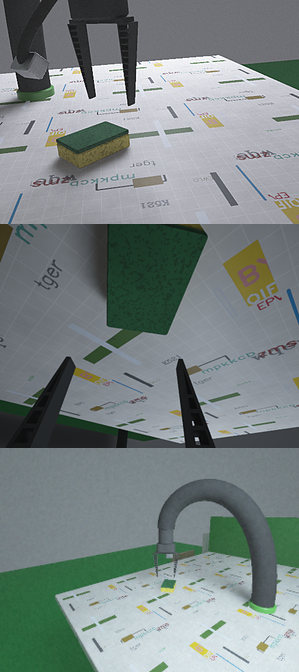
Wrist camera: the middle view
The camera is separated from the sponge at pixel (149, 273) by 11.4 centimetres.
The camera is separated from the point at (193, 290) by 15.6 centimetres.
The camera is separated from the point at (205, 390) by 32.1 centimetres.
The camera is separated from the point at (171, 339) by 21.0 centimetres.
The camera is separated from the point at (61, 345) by 22.1 centimetres.
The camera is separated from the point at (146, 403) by 38.1 centimetres.
